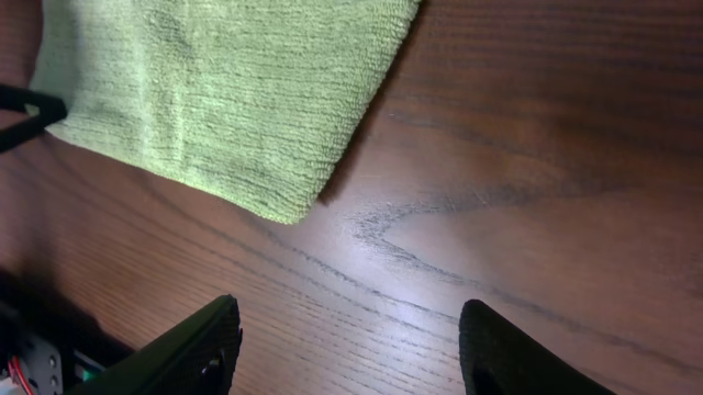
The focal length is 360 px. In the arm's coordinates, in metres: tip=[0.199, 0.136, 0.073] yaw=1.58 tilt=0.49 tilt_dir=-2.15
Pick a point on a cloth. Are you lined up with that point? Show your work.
Cloth: at (215, 89)
Spot straight below the gripper: (420, 243)
Offset right in the picture ≈ -0.119 m
Offset up in the picture ≈ 0.077 m
Picture right, in the arm's axes = (cos(yaw), sin(yaw)) = (cos(1.58), sin(1.58)) = (-0.009, 1.000)
Picture up, in the arm's axes = (-sin(yaw), cos(yaw)) = (-1.000, -0.009)
Move = offset right × picture right + offset up × picture up = -0.119 × (-0.009, 1.000) + 0.077 × (-1.000, -0.009) = (-0.076, -0.120) m
Target = tip + move = (0.199, 0.136) + (-0.076, -0.120) = (0.123, 0.016) m
Length of the move = √((-0.076)² + (-0.120)²) = 0.142 m
Lined up (within 0.02 m)? 0.142 ≥ 0.02, so no
